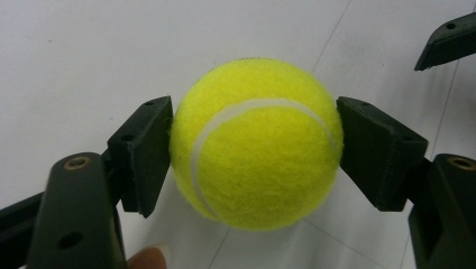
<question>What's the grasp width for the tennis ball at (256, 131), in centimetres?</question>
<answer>Roughly 6.3 cm</answer>
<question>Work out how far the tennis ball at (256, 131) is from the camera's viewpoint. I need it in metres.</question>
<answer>Roughly 0.077 m</answer>
